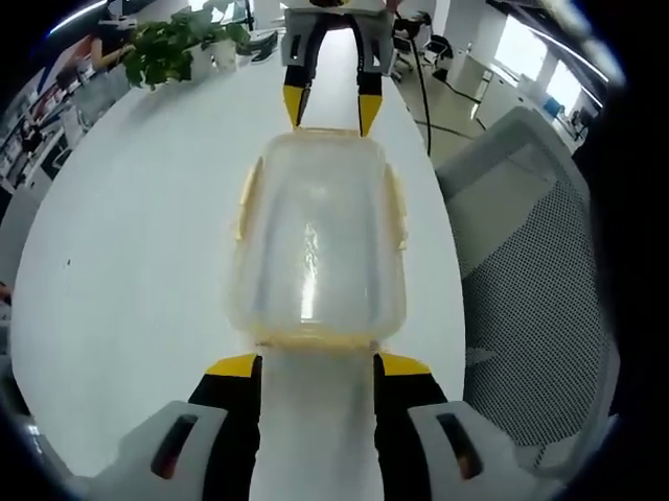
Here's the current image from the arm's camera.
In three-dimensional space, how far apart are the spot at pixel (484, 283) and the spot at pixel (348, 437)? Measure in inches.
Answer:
Roughly 8.8 inches
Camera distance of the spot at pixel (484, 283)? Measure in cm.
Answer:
Roughly 21.8 centimetres
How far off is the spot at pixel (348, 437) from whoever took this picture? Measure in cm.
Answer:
Roughly 14.3 centimetres
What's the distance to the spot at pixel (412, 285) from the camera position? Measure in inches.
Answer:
Roughly 8.1 inches
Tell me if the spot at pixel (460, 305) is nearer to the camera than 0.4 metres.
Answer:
Yes
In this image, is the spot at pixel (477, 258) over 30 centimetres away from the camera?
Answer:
No
